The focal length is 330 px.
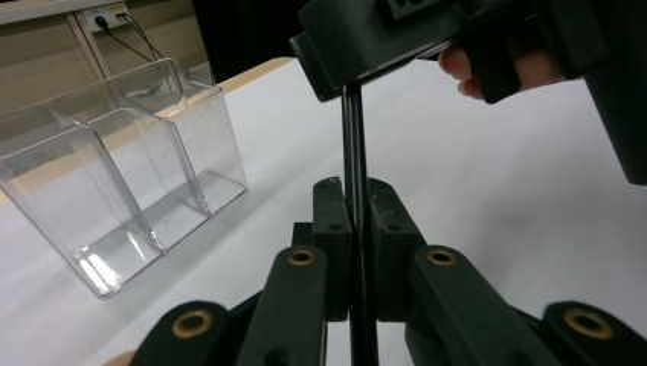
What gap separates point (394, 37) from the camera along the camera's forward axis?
8.9cm

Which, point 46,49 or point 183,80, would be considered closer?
point 183,80

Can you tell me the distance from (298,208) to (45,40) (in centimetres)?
147.1

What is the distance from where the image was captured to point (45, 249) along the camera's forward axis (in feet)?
0.786

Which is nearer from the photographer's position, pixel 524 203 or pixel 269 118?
pixel 524 203

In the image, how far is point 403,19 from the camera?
90 mm

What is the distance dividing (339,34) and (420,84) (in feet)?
1.186

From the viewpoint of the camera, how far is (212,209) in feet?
0.813

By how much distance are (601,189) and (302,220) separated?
0.218 meters

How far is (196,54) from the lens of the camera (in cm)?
165.7

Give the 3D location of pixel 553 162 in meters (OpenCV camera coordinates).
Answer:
(0.187, -0.017, 0.268)

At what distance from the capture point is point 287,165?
0.978 ft

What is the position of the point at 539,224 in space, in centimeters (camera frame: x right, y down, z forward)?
(14.2, 2.8, 21.7)

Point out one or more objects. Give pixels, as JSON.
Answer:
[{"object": "pen", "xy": [351, 130]}]

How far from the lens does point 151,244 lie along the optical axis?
21.3 centimetres

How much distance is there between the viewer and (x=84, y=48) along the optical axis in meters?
1.286

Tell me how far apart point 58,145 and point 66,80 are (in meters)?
1.487

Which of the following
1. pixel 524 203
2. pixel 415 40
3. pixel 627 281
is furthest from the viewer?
pixel 524 203
